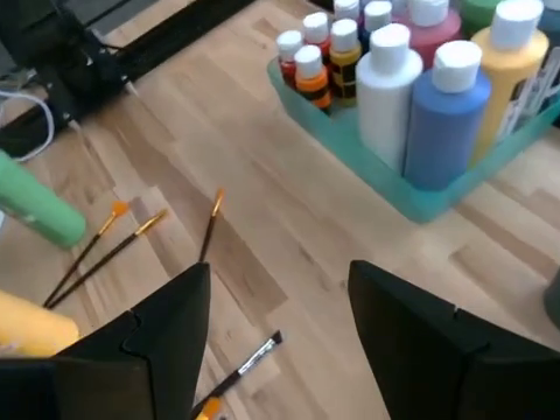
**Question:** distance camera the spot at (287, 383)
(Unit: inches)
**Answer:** Roughly 13 in from the viewpoint.

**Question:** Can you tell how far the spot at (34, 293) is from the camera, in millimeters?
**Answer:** Approximately 427 mm.

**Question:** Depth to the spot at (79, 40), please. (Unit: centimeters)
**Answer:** Approximately 53 cm.

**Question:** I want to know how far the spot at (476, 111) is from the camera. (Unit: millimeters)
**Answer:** About 268 mm.

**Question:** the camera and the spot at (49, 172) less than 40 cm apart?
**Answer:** Nope.

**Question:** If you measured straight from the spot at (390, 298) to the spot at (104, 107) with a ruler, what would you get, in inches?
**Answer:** They're about 24 in apart.

